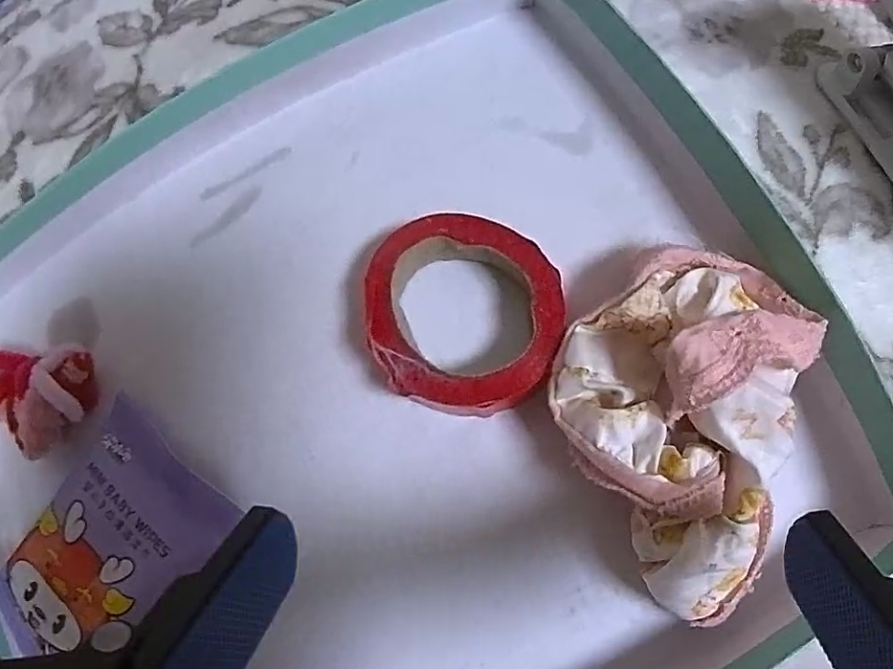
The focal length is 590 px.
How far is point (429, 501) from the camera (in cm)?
15.4
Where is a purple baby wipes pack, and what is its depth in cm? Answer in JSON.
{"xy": [128, 523], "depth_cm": 13.4}
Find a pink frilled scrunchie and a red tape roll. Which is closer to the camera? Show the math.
Pink frilled scrunchie: at (707, 327), depth ≈ 12.8 cm
Red tape roll: at (441, 237), depth ≈ 15.9 cm
Comparison: 12.8 < 15.9
Closer to the camera: pink frilled scrunchie
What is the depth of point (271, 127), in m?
0.188
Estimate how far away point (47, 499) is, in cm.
15.0
